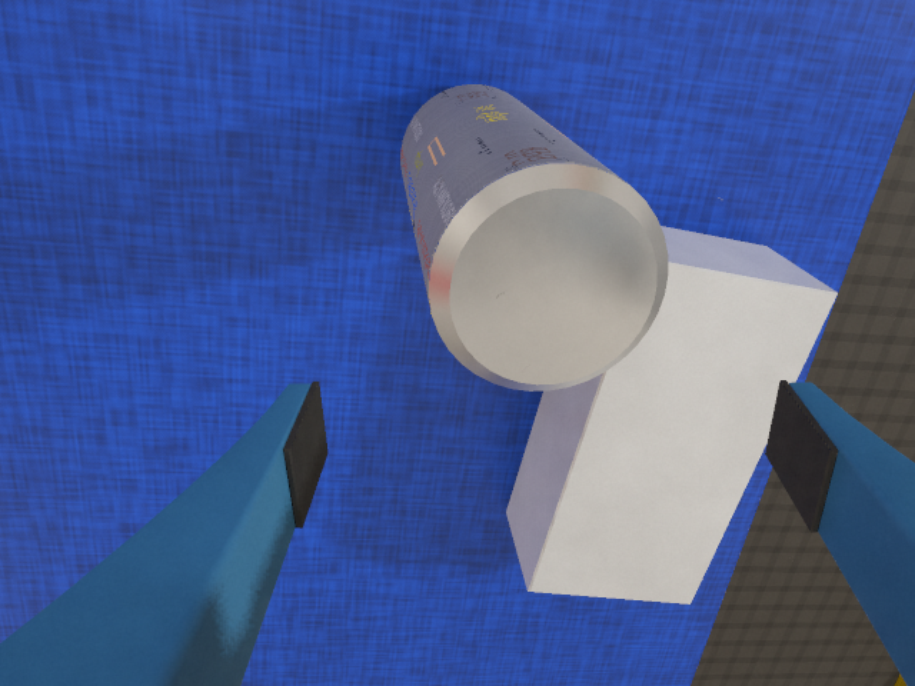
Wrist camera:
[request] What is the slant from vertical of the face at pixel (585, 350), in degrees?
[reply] Approximately 90 deg
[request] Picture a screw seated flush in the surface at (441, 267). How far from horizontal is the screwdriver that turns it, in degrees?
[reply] Approximately 45 deg
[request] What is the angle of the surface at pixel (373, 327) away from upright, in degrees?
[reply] Approximately 90 deg
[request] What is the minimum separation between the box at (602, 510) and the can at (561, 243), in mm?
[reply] Approximately 30 mm
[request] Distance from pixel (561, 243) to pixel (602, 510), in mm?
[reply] Approximately 169 mm
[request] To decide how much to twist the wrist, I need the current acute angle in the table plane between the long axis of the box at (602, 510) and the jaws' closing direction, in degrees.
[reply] Approximately 76 deg
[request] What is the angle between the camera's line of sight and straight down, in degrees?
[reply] Approximately 27 deg
